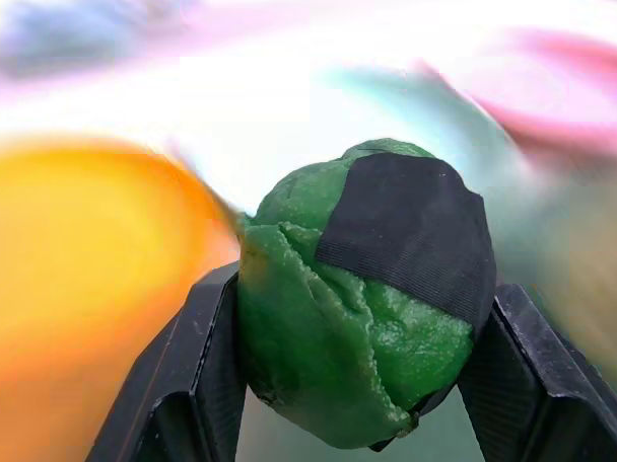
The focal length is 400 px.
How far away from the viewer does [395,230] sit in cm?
6.8

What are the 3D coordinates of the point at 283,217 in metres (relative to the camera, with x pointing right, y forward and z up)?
(-0.005, 0.075, 0.003)

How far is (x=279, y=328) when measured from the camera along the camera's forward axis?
6.9cm

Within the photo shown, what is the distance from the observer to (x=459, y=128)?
278 millimetres

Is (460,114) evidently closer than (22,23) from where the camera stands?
Yes

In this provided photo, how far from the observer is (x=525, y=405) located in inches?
2.45

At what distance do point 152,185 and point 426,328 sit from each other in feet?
0.66

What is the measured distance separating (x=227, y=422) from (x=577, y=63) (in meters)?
0.46

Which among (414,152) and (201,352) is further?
(414,152)

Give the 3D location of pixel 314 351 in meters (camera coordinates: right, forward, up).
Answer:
(0.001, 0.066, -0.020)

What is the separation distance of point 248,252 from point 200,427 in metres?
0.03

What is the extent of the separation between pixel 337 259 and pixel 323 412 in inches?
1.09

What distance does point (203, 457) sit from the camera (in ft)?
0.21

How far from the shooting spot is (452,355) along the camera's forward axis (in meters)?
0.07

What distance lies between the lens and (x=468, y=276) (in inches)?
2.73

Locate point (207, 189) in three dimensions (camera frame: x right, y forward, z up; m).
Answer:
(-0.054, 0.215, 0.022)

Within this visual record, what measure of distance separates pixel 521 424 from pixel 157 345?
61 mm

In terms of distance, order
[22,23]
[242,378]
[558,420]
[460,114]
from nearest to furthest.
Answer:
[558,420] → [242,378] → [460,114] → [22,23]

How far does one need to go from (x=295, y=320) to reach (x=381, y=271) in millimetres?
16

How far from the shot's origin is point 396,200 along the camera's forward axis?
7.2cm

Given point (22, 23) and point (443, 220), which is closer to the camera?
point (443, 220)

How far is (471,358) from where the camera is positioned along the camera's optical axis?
8.0 centimetres

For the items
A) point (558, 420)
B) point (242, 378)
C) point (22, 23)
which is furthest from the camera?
point (22, 23)
